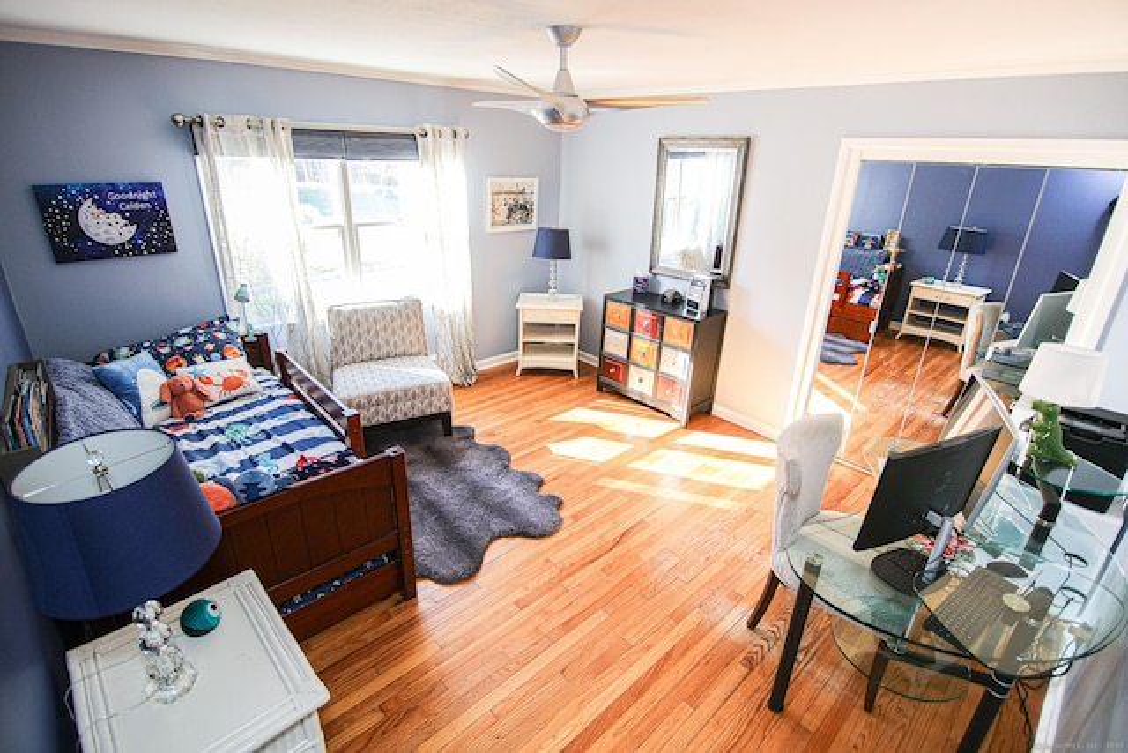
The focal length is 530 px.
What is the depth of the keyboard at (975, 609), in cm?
172.5
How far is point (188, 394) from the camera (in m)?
2.963
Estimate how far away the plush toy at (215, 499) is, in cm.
204.1
